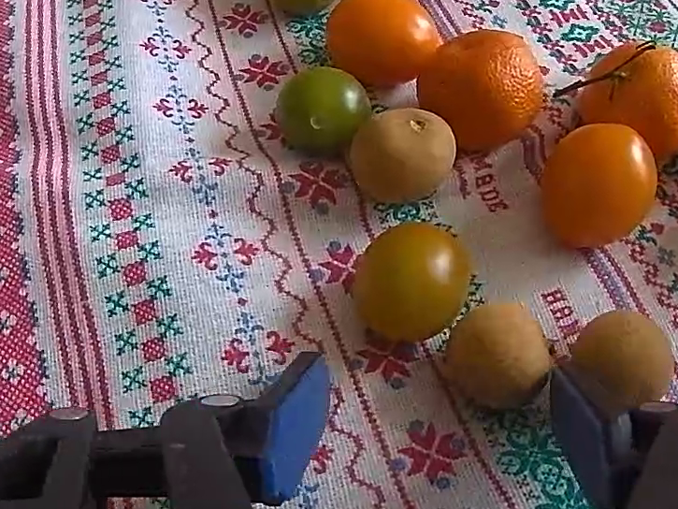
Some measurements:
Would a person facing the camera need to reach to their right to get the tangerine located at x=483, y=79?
no
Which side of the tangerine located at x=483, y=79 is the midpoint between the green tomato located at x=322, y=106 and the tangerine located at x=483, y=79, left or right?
left
